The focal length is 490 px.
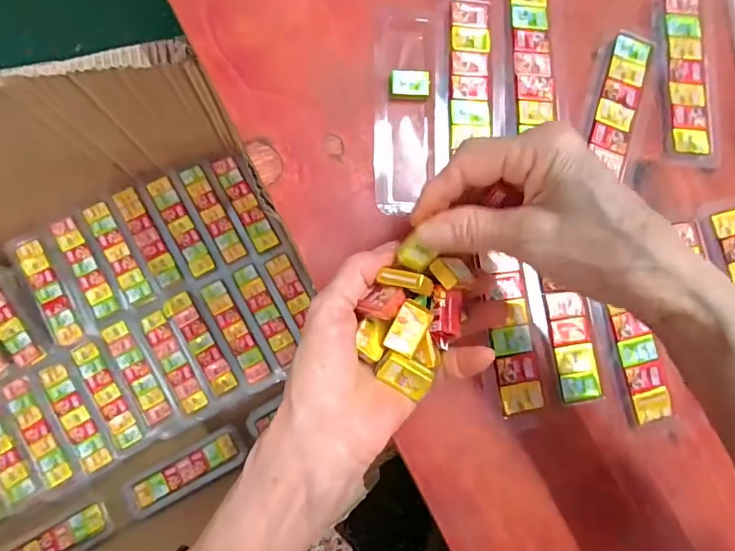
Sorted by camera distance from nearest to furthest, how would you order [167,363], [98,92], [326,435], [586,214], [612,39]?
[586,214], [326,435], [612,39], [98,92], [167,363]

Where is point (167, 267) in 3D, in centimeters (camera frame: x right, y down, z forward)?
(-22.8, -0.9, 55.8)

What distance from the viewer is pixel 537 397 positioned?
30.2cm

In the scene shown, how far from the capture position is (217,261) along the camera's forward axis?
56.6cm

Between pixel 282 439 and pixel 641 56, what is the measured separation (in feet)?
1.122

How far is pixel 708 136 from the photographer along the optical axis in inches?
13.37

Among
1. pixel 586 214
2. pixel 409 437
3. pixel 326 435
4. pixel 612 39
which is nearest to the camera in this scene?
pixel 586 214

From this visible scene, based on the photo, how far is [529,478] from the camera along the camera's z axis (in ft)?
0.986

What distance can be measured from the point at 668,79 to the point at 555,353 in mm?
208

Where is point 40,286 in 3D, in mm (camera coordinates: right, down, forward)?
(-366, 12, 548)

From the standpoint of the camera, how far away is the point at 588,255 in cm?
19.3

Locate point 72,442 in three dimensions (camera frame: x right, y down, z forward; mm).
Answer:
(-316, 178, 524)

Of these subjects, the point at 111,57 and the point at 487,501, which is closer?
the point at 487,501

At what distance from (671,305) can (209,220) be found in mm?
491

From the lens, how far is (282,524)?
0.754ft

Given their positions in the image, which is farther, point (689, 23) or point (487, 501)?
point (689, 23)

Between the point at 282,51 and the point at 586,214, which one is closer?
the point at 586,214

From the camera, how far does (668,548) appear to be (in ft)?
1.016

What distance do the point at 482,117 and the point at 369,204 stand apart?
0.095 m

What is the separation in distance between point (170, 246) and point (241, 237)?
0.261 ft

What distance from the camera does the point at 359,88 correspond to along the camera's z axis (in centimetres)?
31.9

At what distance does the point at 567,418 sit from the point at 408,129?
0.683 ft

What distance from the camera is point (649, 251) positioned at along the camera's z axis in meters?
0.185
